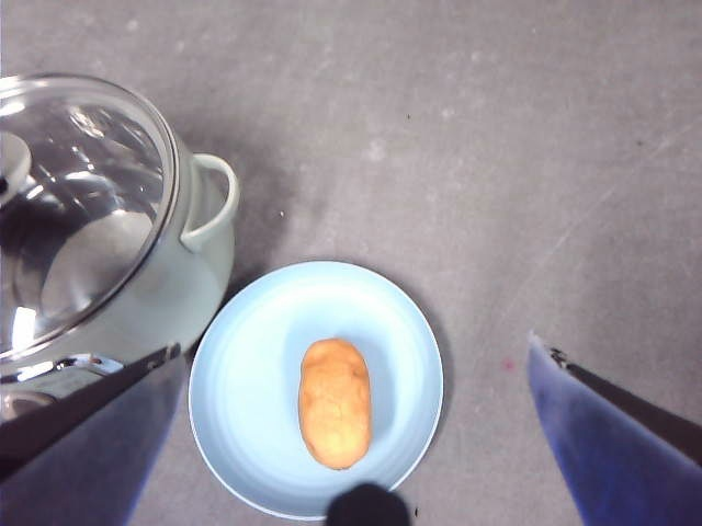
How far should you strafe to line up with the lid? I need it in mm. left: 259 mm
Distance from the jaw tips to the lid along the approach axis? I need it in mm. approximately 333 mm
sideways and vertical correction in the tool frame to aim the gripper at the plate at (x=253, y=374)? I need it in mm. left: 88 mm and down: 165 mm
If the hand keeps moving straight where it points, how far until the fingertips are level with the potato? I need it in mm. approximately 171 mm
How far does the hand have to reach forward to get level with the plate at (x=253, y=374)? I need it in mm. approximately 236 mm
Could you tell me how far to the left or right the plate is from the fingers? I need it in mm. left: 88 mm
